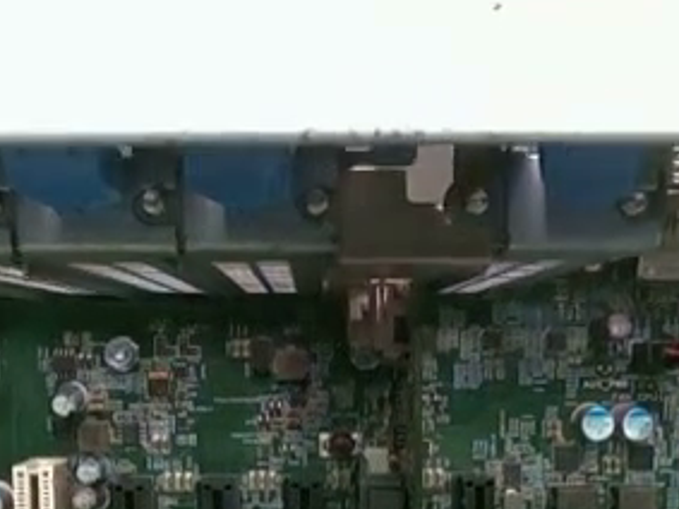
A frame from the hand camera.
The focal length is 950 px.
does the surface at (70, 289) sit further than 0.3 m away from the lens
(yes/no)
No
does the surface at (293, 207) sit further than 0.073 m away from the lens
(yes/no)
Yes
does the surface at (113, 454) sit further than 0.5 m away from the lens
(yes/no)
No
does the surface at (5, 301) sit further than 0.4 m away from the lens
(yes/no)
No
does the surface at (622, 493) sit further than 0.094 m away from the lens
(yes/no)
Yes
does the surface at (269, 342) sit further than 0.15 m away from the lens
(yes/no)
Yes
